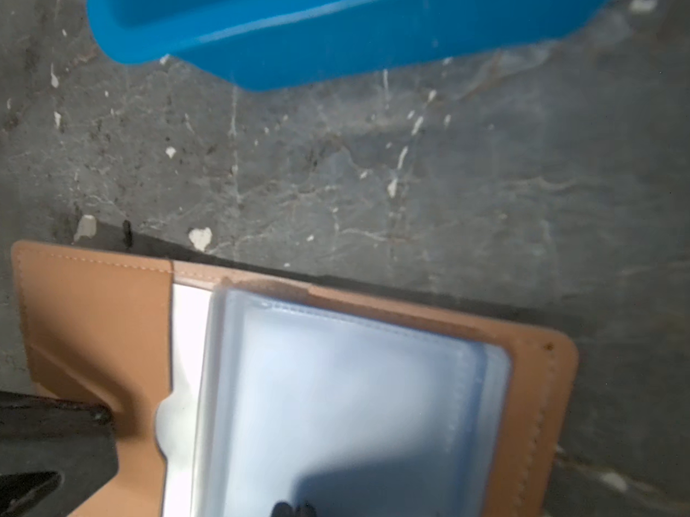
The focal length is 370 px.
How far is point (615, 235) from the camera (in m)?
0.07
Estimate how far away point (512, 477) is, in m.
0.08
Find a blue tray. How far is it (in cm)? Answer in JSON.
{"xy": [450, 17], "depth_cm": 6.3}
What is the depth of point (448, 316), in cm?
8.3
